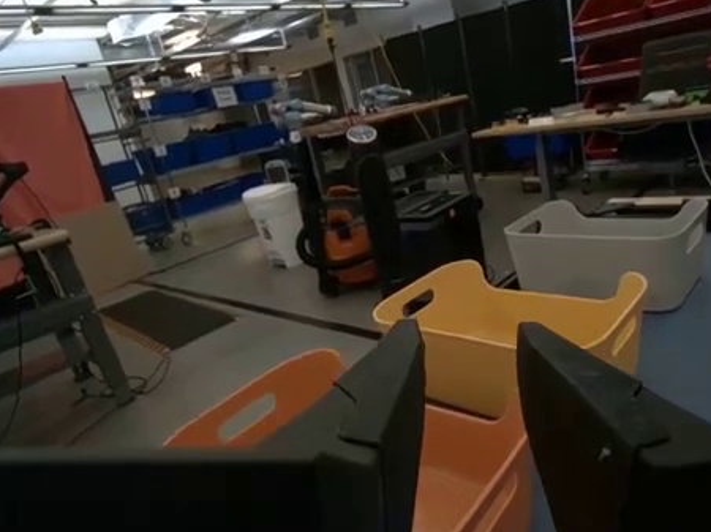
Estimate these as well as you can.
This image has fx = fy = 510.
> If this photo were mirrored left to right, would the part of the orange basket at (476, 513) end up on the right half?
no
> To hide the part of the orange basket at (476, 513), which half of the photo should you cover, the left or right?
right
